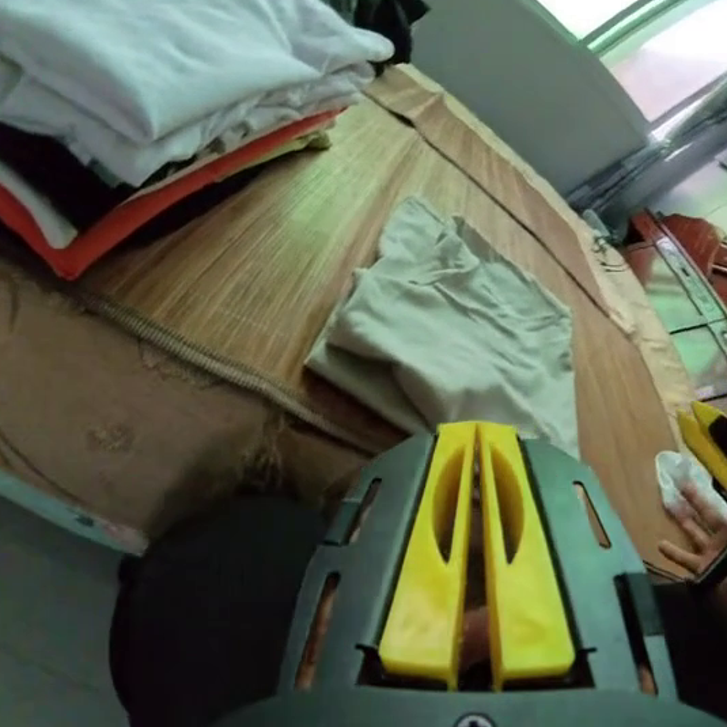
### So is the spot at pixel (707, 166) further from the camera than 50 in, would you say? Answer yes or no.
Yes.

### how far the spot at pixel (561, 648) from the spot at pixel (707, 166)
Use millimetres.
Around 3187 mm.

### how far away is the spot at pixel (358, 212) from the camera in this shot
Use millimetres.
Roughly 467 mm from the viewpoint.

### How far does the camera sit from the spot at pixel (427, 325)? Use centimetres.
It's roughly 37.3 cm from the lens.

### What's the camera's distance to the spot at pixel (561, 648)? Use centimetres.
Approximately 4.7 cm.

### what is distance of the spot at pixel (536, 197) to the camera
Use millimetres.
It's roughly 1306 mm from the lens.

